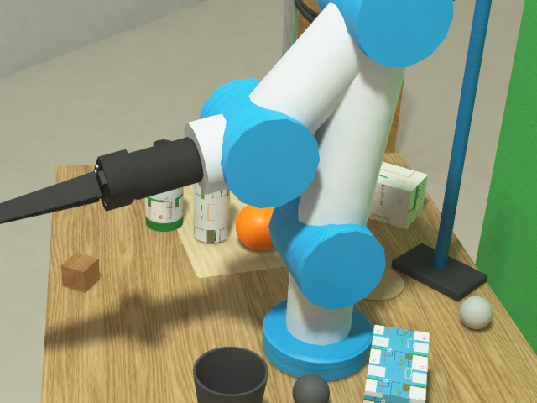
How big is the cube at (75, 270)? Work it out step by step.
Real size ≈ 5.5 cm
Edge pixels: (61, 266), (99, 277)
Size in the image = √((99 − 61)² + (277 − 266)²) = 40 px
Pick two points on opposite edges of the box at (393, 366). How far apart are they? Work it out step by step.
Real size ≈ 6.2 cm
Edge pixels: (369, 363), (426, 371)
Size in the image = √((426 − 369)² + (371 − 363)²) = 58 px
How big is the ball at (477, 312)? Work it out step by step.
Real size ≈ 4.1 cm
Edge pixels: (459, 312), (492, 312)
Size in the image = 492 − 459 = 33 px
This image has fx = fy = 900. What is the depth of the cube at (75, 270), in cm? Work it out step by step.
Distance from the camera = focal length × real size / size in the image = 900 × 5.5 / 40 = 123.8 cm
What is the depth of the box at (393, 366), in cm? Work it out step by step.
Distance from the camera = focal length × real size / size in the image = 900 × 6.2 / 58 = 96.2 cm
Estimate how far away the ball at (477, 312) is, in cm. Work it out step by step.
Distance from the camera = focal length × real size / size in the image = 900 × 4.1 / 33 = 111.8 cm
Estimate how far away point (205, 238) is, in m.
1.328
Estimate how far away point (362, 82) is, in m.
0.931
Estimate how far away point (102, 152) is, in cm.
343.4
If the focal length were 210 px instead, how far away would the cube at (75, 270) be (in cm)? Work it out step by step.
Distance from the camera = focal length × real size / size in the image = 210 × 5.5 / 40 = 28.9 cm
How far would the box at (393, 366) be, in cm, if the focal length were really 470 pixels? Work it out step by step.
Distance from the camera = focal length × real size / size in the image = 470 × 6.2 / 58 = 50.2 cm
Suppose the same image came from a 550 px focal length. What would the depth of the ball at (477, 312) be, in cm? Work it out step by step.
Distance from the camera = focal length × real size / size in the image = 550 × 4.1 / 33 = 68.3 cm
